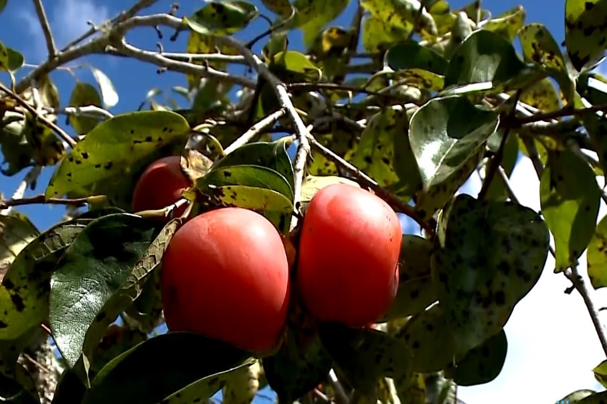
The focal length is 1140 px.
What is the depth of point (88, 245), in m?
0.582
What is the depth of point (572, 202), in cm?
75.1
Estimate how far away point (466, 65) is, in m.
0.722
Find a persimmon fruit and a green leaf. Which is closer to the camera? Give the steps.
Persimmon fruit: pixel (227, 279), depth ≈ 56.0 cm
Green leaf: pixel (486, 264), depth ≈ 64.0 cm
Depths: 56.0 < 64.0
Answer: persimmon fruit
